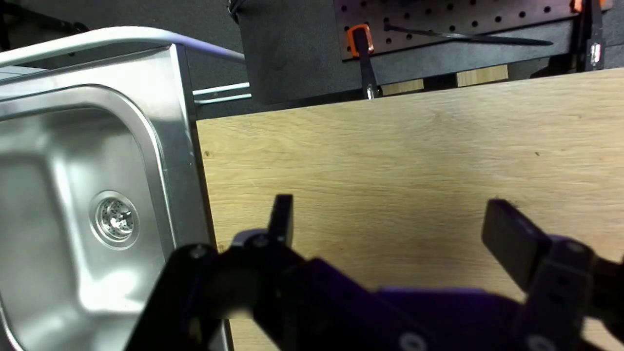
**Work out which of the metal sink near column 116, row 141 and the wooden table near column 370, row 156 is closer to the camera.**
The nearer to the camera, of the metal sink near column 116, row 141 and the wooden table near column 370, row 156, is the wooden table.

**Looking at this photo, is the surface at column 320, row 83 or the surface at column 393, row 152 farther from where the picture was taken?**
For the surface at column 320, row 83 versus the surface at column 393, row 152, the deeper object is the surface at column 320, row 83.

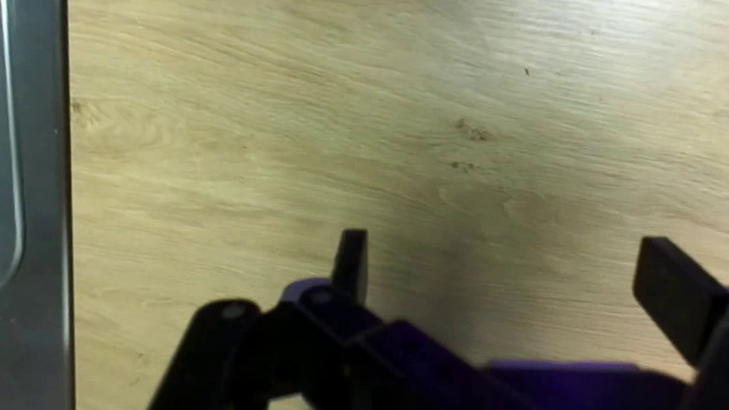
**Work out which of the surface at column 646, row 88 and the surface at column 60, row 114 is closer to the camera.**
The nearer to the camera, of the surface at column 646, row 88 and the surface at column 60, row 114, is the surface at column 646, row 88.

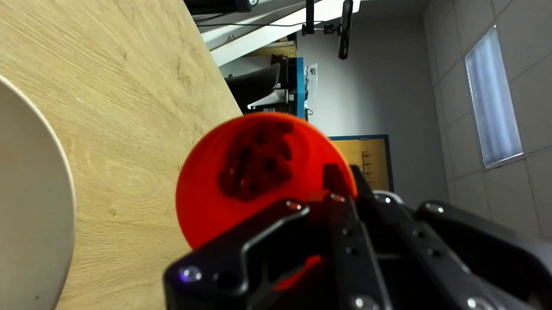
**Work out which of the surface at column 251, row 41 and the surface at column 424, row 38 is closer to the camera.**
The nearer to the camera, of the surface at column 251, row 41 and the surface at column 424, row 38, is the surface at column 251, row 41.

